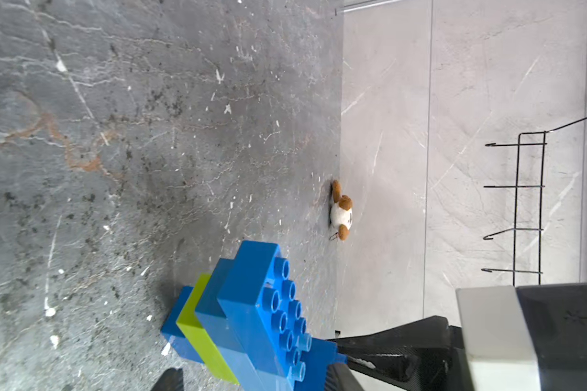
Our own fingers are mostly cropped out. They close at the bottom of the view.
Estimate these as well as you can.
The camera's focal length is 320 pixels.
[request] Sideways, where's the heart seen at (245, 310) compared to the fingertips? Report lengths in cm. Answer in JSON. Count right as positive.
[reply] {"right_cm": -0.4}
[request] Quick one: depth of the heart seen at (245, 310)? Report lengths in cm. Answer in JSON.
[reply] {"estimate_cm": 13.6}
